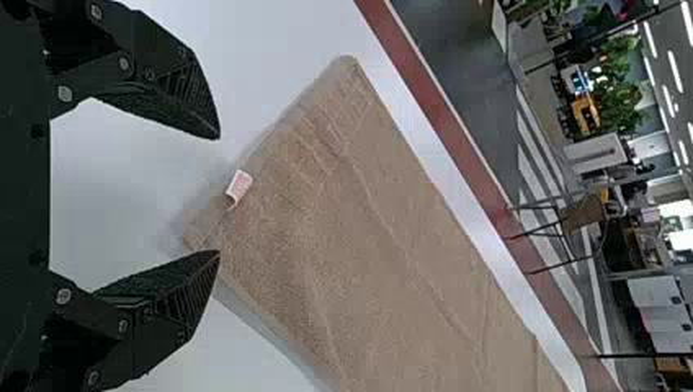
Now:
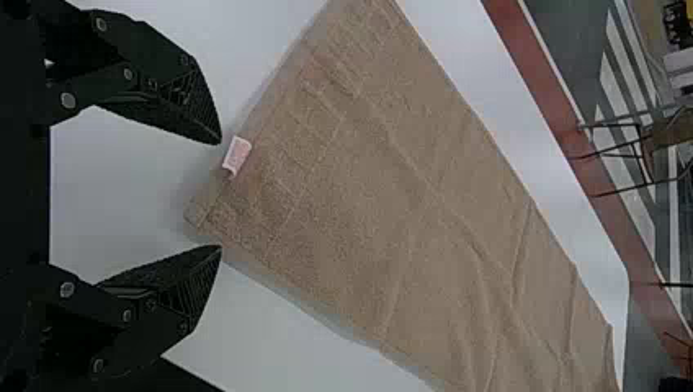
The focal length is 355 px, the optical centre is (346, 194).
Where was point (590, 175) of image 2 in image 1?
[523, 254]
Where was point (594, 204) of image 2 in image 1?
[530, 282]
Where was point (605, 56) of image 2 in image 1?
[520, 149]
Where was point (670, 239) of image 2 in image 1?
[597, 311]
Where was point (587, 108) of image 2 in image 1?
[512, 193]
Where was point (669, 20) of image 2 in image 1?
[562, 119]
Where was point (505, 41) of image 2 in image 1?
[439, 136]
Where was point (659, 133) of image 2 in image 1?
[573, 214]
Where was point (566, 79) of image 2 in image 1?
[492, 168]
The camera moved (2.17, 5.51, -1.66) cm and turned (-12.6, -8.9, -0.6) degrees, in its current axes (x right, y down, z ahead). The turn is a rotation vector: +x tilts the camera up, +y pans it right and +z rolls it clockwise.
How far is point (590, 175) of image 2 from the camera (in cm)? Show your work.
In image 1: (523, 254)
Lens distortion: small
With the camera's turn undone = (523, 254) rotated by (12.6, 8.9, 0.6) degrees = (595, 179)
Parallax in x = 595 - 590 = 5 px, too small to triangulate
Depth by eye ≈ 329.4 cm
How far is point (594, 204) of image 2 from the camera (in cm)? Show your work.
In image 1: (530, 282)
Lens distortion: small
With the camera's turn undone = (530, 282) rotated by (12.6, 8.9, 0.6) degrees = (599, 209)
Parallax in x = 599 - 594 = 5 px, too small to triangulate
Depth by eye ≈ 325.5 cm
